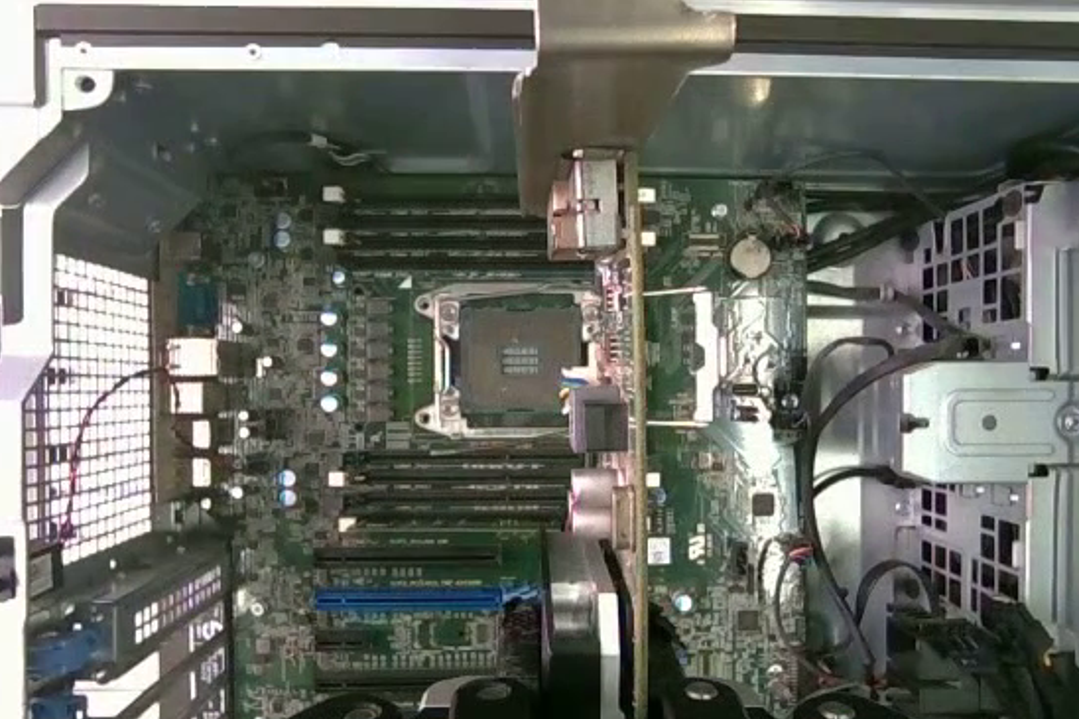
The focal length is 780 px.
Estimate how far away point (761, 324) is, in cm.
38.3
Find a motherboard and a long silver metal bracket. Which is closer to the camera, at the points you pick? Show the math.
Motherboard: at (388, 467), depth ≈ 37.8 cm
Long silver metal bracket: at (607, 30), depth ≈ 9.7 cm
Comparison: 9.7 < 37.8
Closer to the camera: long silver metal bracket
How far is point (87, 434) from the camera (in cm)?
28.4
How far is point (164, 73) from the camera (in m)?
0.235
